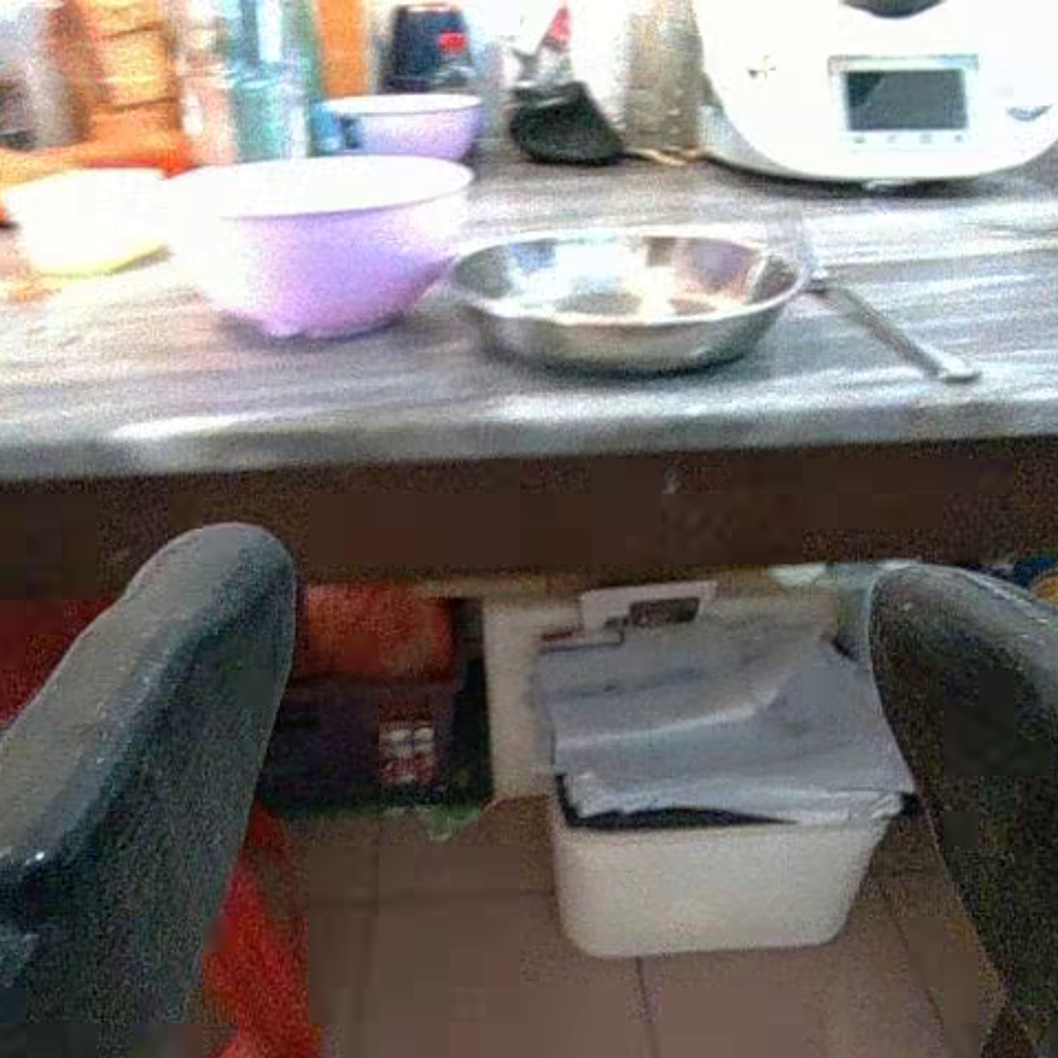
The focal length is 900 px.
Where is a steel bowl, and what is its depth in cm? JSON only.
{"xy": [611, 303], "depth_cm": 43.7}
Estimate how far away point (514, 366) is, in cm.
37.8
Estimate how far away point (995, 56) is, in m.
0.682
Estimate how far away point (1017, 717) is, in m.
0.075
